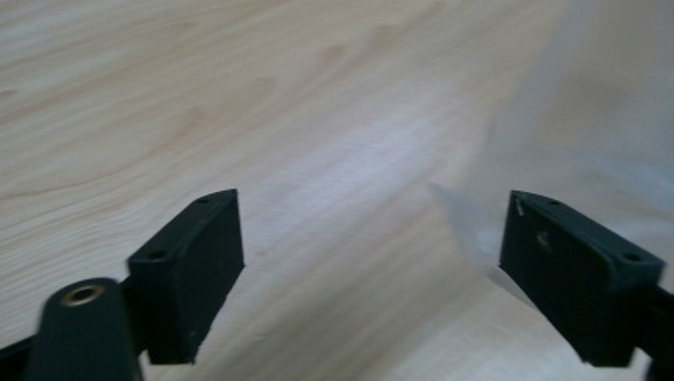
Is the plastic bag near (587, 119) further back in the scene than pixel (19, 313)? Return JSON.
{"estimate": true}
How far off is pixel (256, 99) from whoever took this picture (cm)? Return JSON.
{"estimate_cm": 19}
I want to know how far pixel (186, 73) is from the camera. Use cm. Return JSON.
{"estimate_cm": 19}
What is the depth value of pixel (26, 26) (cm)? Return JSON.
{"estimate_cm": 20}
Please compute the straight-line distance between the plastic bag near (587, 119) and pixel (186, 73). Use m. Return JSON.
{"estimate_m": 0.23}
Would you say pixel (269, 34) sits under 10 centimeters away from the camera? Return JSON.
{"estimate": false}
